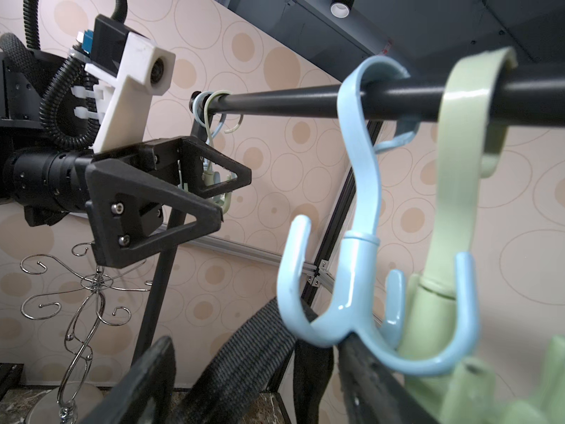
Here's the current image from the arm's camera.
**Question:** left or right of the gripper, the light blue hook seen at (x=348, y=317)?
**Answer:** Right

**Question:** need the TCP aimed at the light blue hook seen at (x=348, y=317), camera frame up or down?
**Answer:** Up

